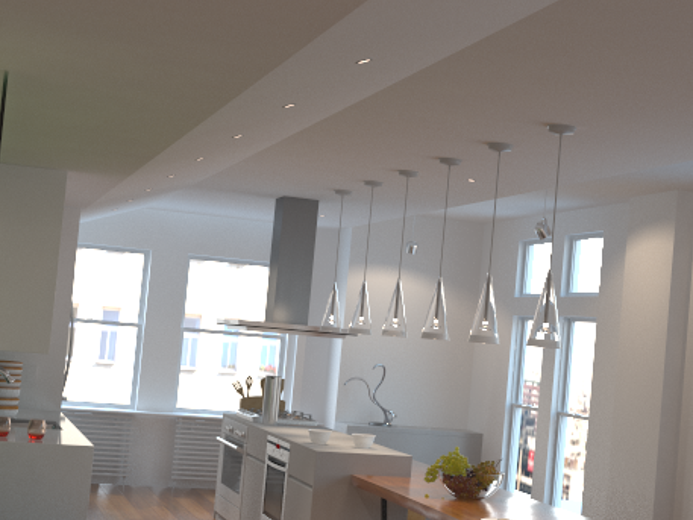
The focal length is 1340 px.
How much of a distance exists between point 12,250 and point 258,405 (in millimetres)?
3763

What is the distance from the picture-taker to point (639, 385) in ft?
30.6

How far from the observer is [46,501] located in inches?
286

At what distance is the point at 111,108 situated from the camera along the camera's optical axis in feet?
16.5

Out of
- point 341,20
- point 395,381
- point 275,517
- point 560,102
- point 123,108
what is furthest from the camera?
point 395,381

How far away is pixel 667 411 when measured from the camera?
900cm

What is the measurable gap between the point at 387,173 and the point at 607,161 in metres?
1.76

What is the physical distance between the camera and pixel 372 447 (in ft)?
27.6

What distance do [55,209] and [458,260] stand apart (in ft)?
19.9

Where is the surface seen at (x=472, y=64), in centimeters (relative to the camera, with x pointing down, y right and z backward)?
(-71, 46, -484)

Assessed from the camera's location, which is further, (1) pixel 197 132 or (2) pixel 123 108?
(1) pixel 197 132

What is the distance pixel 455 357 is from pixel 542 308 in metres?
6.91

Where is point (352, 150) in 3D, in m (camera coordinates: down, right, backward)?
(-0.60, 0.04, -7.38)

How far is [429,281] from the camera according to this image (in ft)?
41.7

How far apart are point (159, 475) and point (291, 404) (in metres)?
1.37

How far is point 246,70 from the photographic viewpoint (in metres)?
4.02

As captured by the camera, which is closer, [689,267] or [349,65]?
[349,65]

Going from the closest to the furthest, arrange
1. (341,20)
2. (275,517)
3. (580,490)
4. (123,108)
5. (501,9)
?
1. (341,20)
2. (501,9)
3. (123,108)
4. (275,517)
5. (580,490)

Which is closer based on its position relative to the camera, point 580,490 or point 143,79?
point 143,79

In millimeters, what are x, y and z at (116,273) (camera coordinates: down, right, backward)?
(127, -2110, -12597)

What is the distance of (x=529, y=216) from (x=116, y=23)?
8.45 meters

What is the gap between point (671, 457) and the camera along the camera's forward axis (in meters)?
9.00

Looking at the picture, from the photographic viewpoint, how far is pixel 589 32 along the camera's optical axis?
13.8ft
